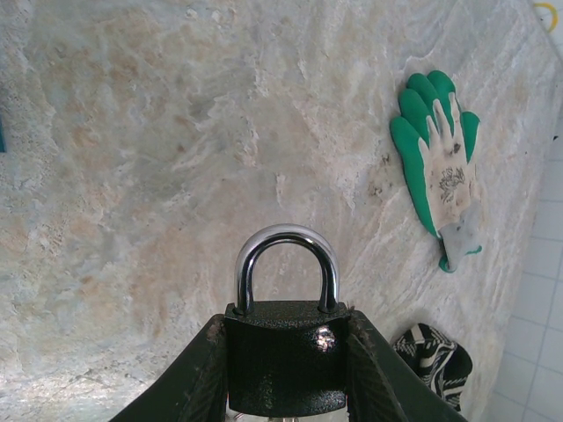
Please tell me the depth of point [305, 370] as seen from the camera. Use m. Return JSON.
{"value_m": 0.091}
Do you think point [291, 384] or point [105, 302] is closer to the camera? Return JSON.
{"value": "point [291, 384]"}
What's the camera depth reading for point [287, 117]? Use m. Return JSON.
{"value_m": 0.259}
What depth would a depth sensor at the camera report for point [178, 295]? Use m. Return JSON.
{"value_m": 0.224}
